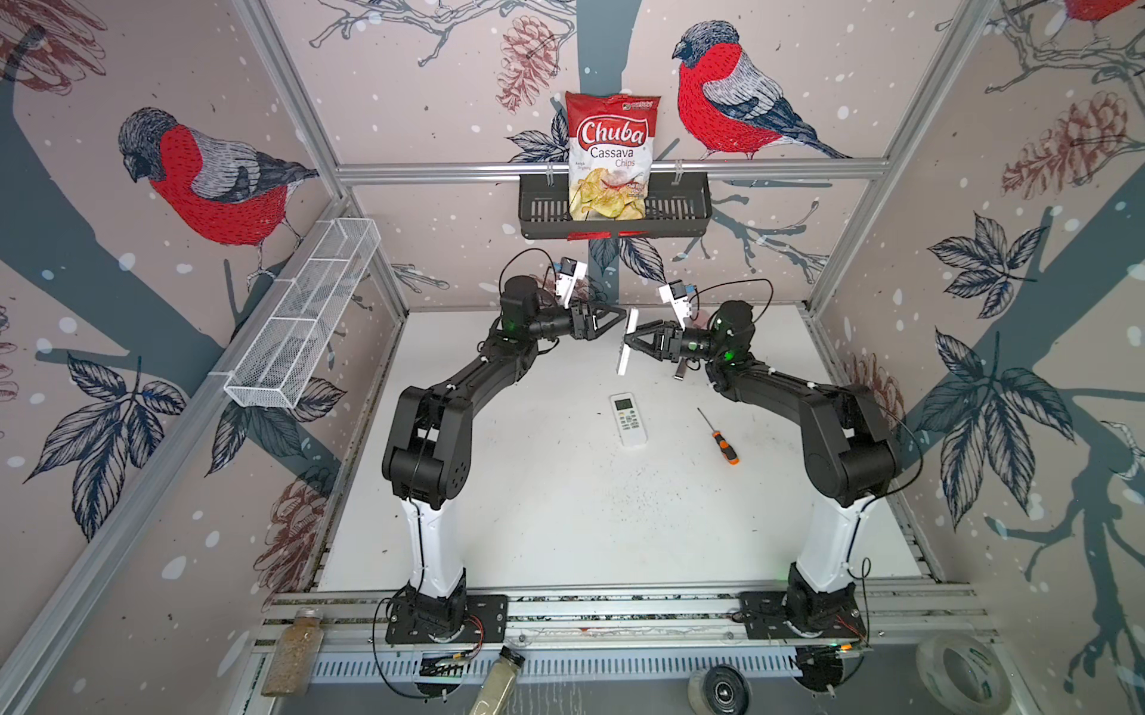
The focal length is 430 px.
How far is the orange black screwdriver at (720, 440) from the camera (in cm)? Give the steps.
Edges: (705, 416), (736, 465)
Real size ≈ 12.6 cm
Apparent size = √((736 − 705)² + (465 − 416)²) = 58 px
Depth = focal length × real size ÷ apparent size = 430 × 12.6 ÷ 58 = 93.4 cm
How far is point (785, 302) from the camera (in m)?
1.272
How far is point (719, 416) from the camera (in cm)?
100.6
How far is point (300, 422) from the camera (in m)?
0.859
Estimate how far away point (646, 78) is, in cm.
85.1
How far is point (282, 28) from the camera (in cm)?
76.3
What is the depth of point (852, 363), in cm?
110.7
